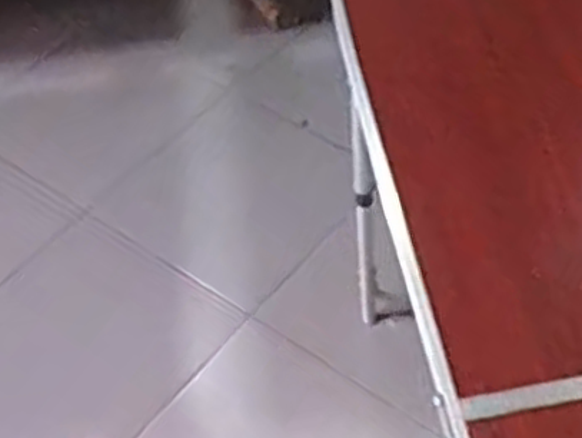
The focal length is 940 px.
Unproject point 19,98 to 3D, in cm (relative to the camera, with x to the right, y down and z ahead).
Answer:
(-54.3, -24.4, 193.3)

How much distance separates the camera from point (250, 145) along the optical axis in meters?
1.763

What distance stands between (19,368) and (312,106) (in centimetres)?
68.4

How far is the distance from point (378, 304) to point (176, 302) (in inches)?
14.97

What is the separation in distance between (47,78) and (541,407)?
1526 millimetres

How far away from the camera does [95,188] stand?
1789 millimetres

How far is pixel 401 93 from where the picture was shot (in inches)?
36.15

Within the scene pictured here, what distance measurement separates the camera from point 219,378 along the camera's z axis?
152.5 cm

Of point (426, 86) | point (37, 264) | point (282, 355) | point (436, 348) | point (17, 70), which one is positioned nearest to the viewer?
point (436, 348)

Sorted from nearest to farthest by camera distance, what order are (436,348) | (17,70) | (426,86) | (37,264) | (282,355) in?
(436,348), (426,86), (282,355), (37,264), (17,70)

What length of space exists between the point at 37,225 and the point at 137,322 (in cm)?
26.9

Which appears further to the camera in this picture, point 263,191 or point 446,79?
point 263,191

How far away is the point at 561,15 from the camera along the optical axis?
0.990m

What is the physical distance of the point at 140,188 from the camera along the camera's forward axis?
5.834 feet

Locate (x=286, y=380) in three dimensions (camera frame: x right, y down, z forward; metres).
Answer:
(-0.006, 0.259, 1.531)

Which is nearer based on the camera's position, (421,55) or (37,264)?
(421,55)

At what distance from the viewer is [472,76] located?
0.946 meters

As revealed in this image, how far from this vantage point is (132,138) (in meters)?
1.837

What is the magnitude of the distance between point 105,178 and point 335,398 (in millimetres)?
620

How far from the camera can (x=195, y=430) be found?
1522 mm

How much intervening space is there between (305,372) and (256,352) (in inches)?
3.34

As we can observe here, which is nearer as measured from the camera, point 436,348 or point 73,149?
point 436,348

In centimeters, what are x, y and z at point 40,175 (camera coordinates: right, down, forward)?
(-46.6, -8.3, 180.2)
